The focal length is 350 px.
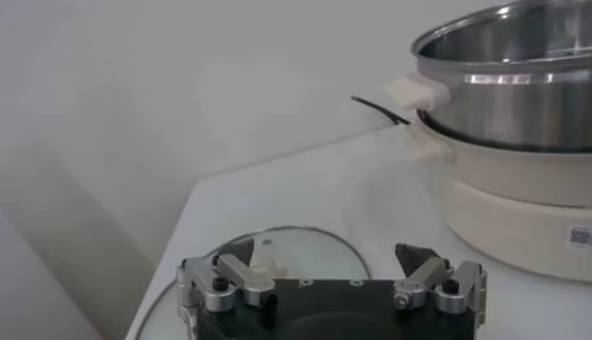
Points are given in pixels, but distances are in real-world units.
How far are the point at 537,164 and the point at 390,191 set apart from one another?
27.3 cm

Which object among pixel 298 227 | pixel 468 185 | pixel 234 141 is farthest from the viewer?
pixel 234 141

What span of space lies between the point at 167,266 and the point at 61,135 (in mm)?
402

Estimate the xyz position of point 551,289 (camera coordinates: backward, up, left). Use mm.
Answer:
(-324, -114, -243)

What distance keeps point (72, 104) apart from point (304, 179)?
477 millimetres

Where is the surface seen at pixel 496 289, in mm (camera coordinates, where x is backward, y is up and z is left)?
(-343, -119, -201)

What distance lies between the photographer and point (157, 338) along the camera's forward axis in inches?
16.25

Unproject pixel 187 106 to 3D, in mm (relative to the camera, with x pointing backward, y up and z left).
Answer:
(-706, 127, 216)

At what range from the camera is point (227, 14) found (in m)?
0.631

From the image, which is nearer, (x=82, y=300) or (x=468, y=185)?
(x=468, y=185)

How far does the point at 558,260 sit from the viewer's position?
12.12 inches

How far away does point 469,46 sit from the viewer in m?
0.437

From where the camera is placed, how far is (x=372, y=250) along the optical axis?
1.447 ft

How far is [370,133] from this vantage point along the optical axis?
2.425ft

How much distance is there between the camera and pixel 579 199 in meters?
0.273

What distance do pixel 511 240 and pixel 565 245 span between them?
1.71 inches

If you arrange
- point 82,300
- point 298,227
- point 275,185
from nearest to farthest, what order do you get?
1. point 298,227
2. point 275,185
3. point 82,300

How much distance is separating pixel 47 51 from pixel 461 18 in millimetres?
700

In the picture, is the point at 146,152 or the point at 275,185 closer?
the point at 275,185

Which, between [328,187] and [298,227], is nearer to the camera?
[298,227]

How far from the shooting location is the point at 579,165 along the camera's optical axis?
0.839 ft

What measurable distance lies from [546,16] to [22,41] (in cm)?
83.5

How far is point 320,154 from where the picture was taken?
72.2cm
